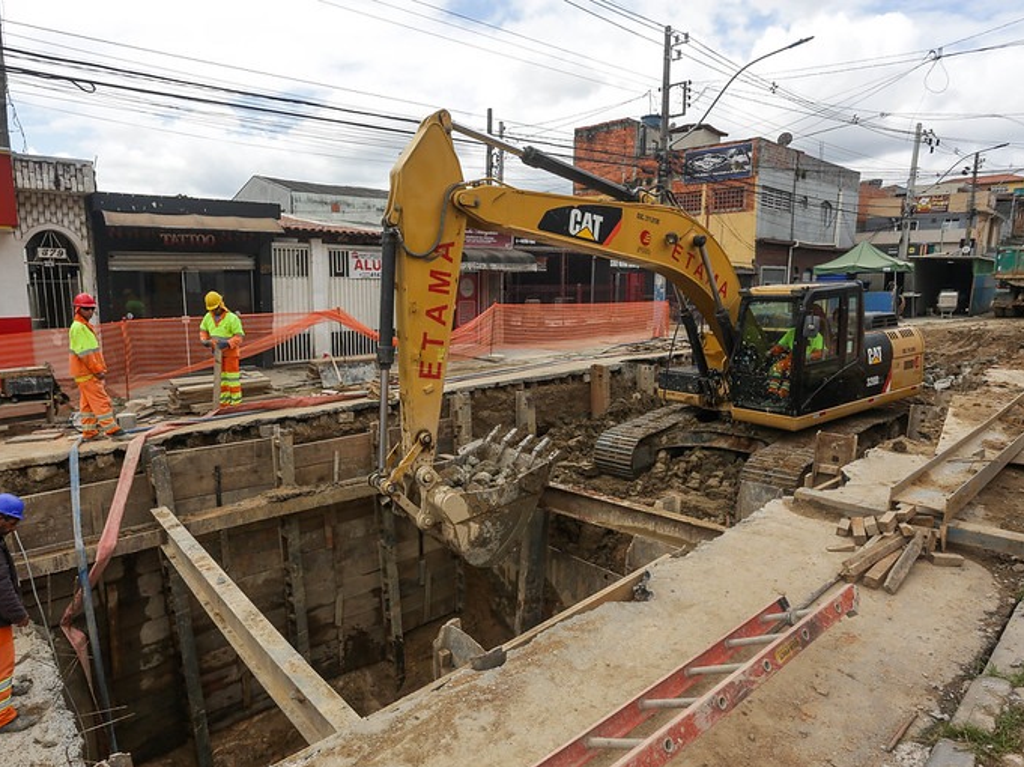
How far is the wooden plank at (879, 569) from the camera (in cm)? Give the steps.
Endpoints: (895, 551), (872, 588)
Actual size ≈ 30.9 cm
Apparent size = √((895 - 872)² + (588 - 551)²) = 44 px
Focal length ≈ 690 px
Distance from the camera = focal length · actual size / apparent size = 690 · 30.9 / 44 = 484.6 cm
